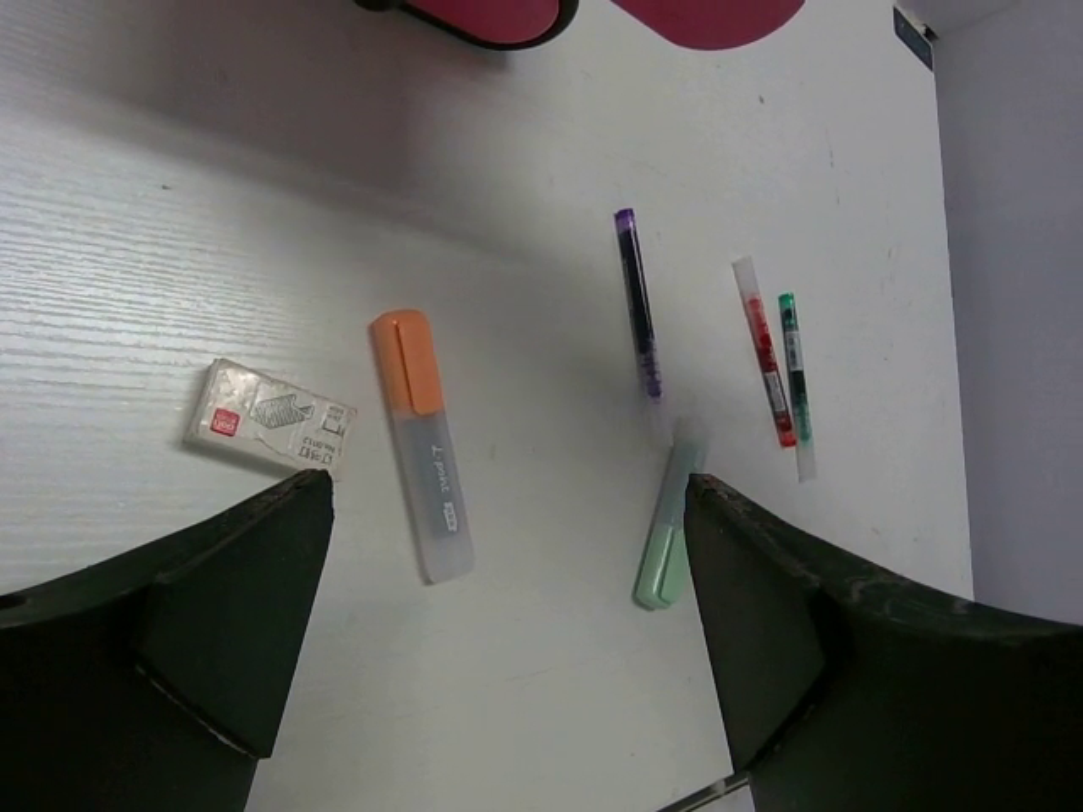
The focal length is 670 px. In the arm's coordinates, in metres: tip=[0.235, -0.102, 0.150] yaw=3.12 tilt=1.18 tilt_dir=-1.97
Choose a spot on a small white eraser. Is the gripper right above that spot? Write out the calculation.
Small white eraser: pixel (249, 413)
Going straight down, the gripper lands at: (275, 496)
Gap right in the image ≈ -0.018 m
Gap up in the image ≈ 0.029 m
Image right, in the arm's axes = (cos(yaw), sin(yaw)) = (cos(3.12), sin(3.12)) = (-1.000, 0.022)
Image up, in the arm's axes = (-sin(yaw), cos(yaw)) = (-0.022, -1.000)
Move = gap right × image right + gap up × image up = -0.018 × (-1.000, 0.022) + 0.029 × (-0.022, -1.000) = (0.017, -0.029) m
Target = tip + move = (0.235, -0.102) + (0.017, -0.029) = (0.252, -0.131) m
Distance to move = √(0.017² + (-0.029)²) = 0.034 m
Lined up (within 0.02 m)? 0.034 ≥ 0.02, so no
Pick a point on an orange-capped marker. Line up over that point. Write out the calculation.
Orange-capped marker: pixel (400, 330)
Going straight down, the gripper lands at: (275, 496)
Gap right in the image ≈ 0.042 m
Gap up in the image ≈ 0.070 m
Image right, in the arm's axes = (cos(yaw), sin(yaw)) = (cos(3.12), sin(3.12)) = (-1.000, 0.022)
Image up, in the arm's axes = (-sin(yaw), cos(yaw)) = (-0.022, -1.000)
Move = gap right × image right + gap up × image up = 0.042 × (-1.000, 0.022) + 0.070 × (-0.022, -1.000) = (-0.044, -0.069) m
Target = tip + move = (0.235, -0.102) + (-0.044, -0.069) = (0.191, -0.171) m
Distance to move = √((-0.044)² + (-0.069)²) = 0.082 m
Lined up before the move (within 0.02 m)? 0.082 ≥ 0.02, so no
